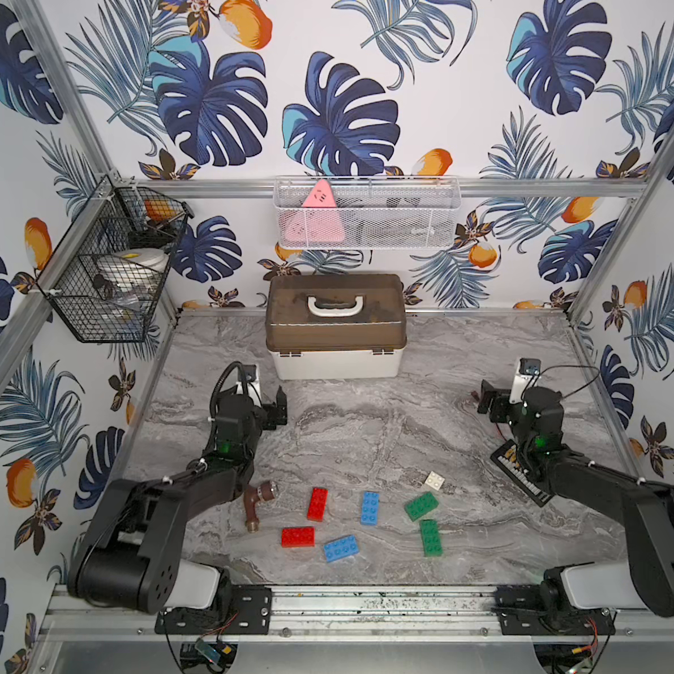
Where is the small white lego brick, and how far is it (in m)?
(434, 480), 0.903 m
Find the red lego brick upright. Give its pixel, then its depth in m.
(318, 496), 0.881 m
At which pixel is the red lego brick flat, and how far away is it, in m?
(290, 535), 0.832 m
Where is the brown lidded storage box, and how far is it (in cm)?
(336, 331), 95.5 cm
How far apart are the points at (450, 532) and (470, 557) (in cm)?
5.6
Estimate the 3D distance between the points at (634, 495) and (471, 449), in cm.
49.2
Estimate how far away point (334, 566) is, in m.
0.812
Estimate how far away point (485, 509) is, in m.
0.881
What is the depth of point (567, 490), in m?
0.630
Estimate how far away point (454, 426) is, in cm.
100.5
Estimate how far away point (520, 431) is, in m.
0.761
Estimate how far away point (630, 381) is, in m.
1.034
